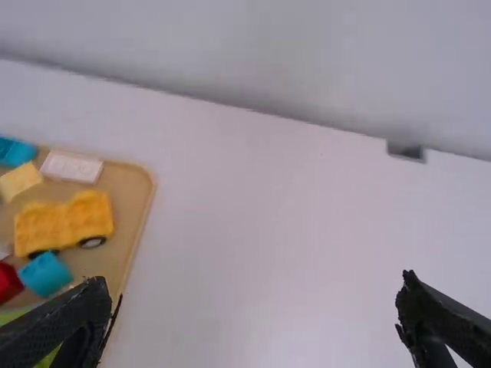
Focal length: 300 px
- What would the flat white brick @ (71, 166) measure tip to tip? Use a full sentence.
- The physical length of the flat white brick @ (71, 166) comes to roughly 0.068 m.
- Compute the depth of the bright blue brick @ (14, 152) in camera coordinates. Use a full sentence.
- The camera is separated from the bright blue brick @ (14, 152) by 0.349 m.
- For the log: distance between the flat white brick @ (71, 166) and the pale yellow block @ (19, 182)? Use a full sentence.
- The flat white brick @ (71, 166) and the pale yellow block @ (19, 182) sit about 0.054 m from each other.
